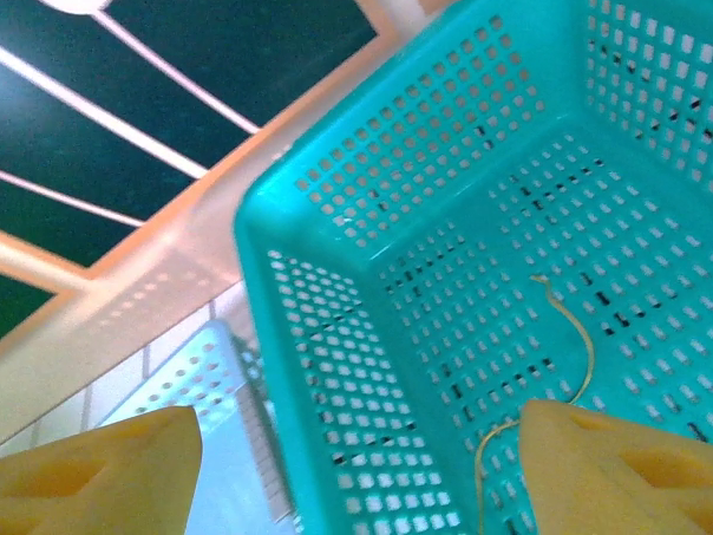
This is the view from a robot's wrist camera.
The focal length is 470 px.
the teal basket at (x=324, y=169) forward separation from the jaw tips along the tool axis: 238mm
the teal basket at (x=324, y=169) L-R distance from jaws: 18mm to the left
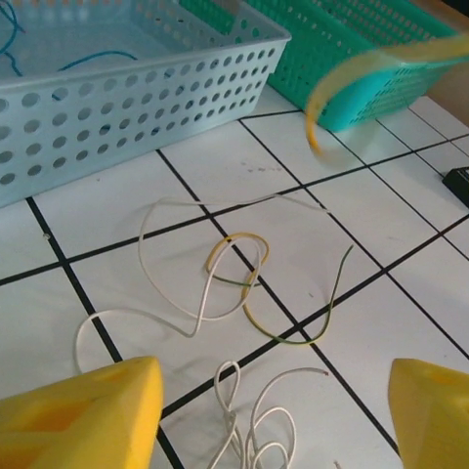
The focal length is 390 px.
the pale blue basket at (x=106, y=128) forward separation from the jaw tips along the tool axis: 178mm
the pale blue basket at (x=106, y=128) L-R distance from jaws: 105mm to the left
